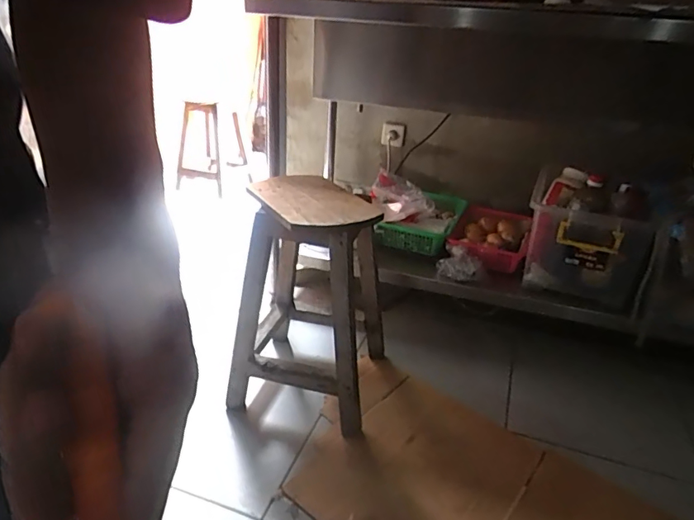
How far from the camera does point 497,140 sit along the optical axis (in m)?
1.56

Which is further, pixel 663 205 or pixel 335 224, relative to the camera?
pixel 663 205

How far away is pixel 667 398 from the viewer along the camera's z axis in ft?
3.71

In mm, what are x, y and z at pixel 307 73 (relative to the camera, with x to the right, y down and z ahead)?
(-136, -646, 1700)

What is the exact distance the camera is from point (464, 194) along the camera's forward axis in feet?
5.38

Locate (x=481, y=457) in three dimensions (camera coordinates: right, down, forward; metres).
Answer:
(0.284, 0.419, 1.038)

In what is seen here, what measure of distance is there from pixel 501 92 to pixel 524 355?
0.81 m

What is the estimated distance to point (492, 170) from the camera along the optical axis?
1.56m

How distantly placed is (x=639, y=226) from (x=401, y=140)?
0.83 meters

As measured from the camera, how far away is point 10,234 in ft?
1.47

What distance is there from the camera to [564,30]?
1362 millimetres

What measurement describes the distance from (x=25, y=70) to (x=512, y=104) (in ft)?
4.74

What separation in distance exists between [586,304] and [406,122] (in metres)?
0.83

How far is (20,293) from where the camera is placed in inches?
18.08

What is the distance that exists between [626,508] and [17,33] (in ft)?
3.84

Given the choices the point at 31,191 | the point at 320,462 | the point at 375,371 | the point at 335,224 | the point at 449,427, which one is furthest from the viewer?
the point at 375,371

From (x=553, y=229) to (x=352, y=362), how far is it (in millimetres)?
579

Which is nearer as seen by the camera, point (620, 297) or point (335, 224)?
point (335, 224)

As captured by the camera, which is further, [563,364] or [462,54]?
[462,54]

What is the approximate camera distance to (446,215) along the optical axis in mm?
1590

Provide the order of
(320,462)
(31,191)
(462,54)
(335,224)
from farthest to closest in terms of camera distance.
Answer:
1. (462,54)
2. (320,462)
3. (335,224)
4. (31,191)

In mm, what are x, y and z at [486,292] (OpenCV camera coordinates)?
(354, 83, 1246)

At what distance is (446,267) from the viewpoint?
1.32m
